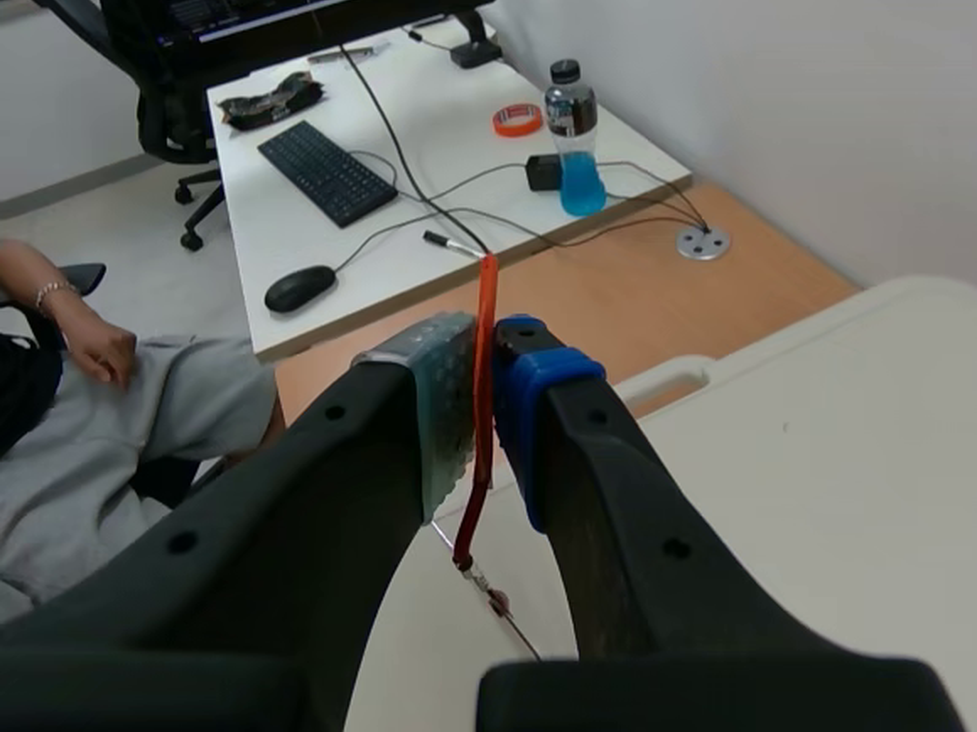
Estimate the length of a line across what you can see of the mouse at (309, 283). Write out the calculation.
True span ≈ 10.4 cm
Edge pixels: (267, 305), (334, 271)
Span in pixels = √((334 - 267)² + (305 - 271)²) = 75 px
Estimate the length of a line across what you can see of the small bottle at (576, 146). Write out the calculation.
True span ≈ 22.9 cm
Edge pixels: (567, 60), (584, 215)
Span in pixels = √((584 - 567)² + (215 - 60)²) = 156 px
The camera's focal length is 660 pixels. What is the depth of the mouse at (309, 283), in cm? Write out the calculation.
Distance = focal length · true span / span in pixels = 660 · 10.4 / 75 = 91.5 cm
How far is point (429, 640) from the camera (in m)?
0.368
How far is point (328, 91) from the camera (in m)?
1.495
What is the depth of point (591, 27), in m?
1.167
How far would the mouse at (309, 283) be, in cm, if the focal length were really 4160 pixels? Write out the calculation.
Distance = focal length · true span / span in pixels = 4160 · 10.4 / 75 = 576.9 cm
